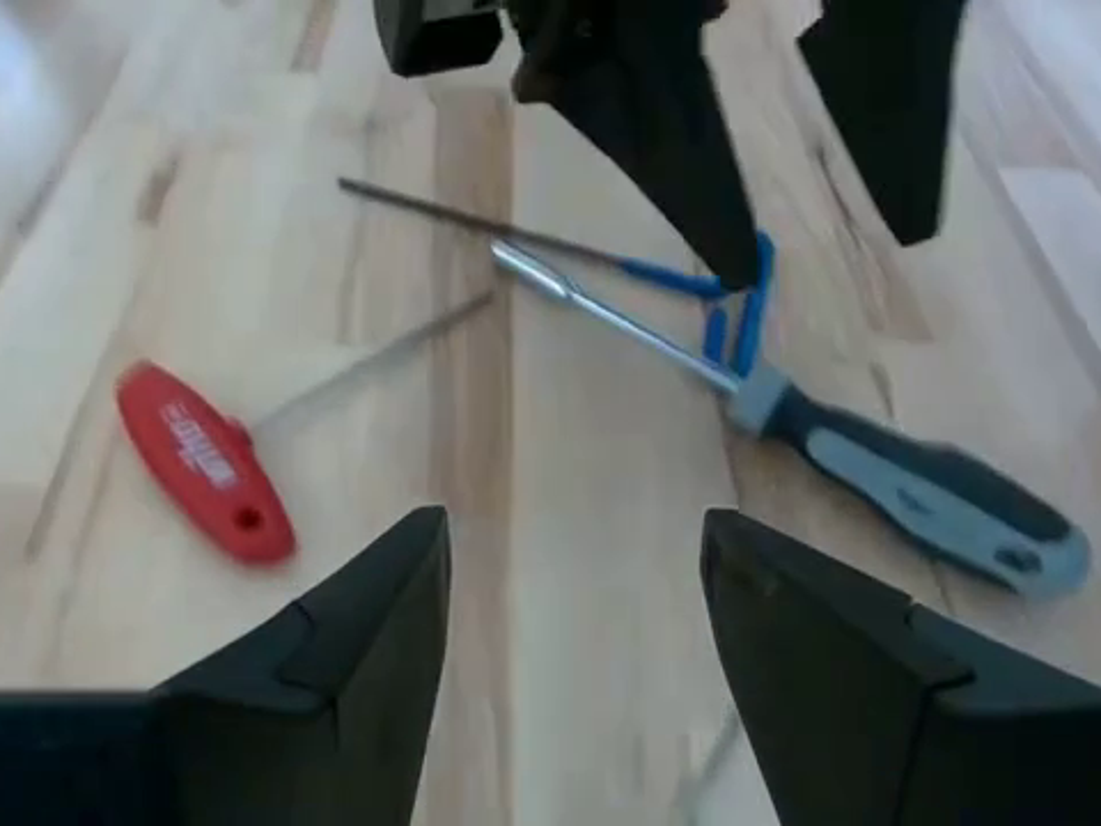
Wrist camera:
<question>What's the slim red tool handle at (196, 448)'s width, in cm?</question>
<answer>Around 2.6 cm across.</answer>
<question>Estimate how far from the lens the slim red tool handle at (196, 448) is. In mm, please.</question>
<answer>About 205 mm from the camera.</answer>
